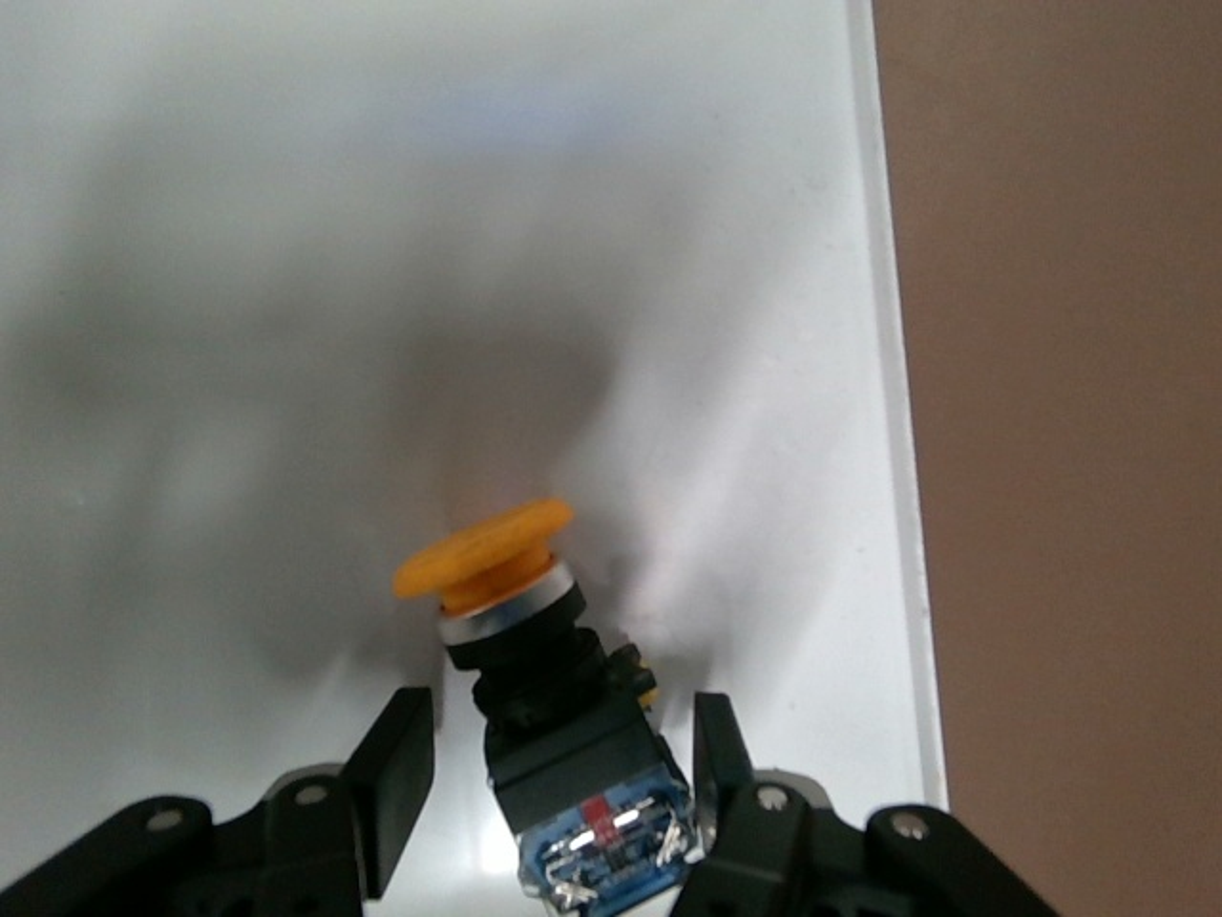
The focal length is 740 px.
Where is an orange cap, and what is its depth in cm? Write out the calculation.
Position in the image: (493, 558)
Endpoints: (405, 597), (551, 536)
Size in pixels = sqrt((551 - 405)^2 + (597 - 536)^2) = 158 px
Actual size ≈ 3.2 cm
Depth = focal length * actual size / size in pixels = 740 * 3.2 / 158 = 15.0 cm
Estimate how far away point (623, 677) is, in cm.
14.6
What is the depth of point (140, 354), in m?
0.159
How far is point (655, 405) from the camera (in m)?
0.171
